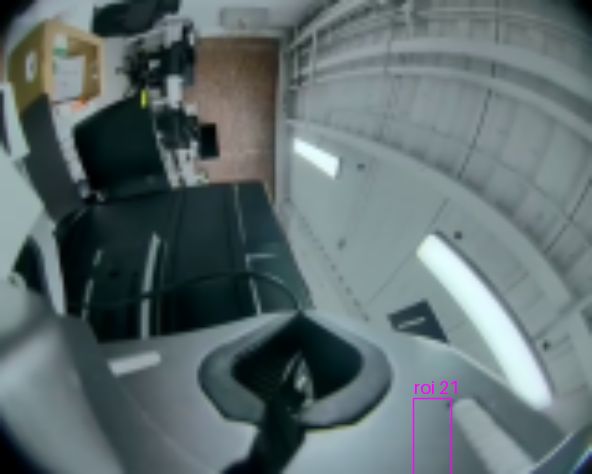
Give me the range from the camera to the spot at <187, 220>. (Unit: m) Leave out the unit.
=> 0.320
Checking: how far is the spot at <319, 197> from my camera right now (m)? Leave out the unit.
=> 2.484
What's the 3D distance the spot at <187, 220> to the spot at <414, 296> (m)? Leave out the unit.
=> 1.678
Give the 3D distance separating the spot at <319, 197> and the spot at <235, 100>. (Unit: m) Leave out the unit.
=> 2.395
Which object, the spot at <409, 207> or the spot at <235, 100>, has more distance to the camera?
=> spot at <235, 100>
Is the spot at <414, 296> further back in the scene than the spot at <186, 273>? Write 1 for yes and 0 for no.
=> 1
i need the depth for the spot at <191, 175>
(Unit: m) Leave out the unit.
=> 2.558
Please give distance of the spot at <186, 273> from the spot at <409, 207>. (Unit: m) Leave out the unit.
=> 1.462
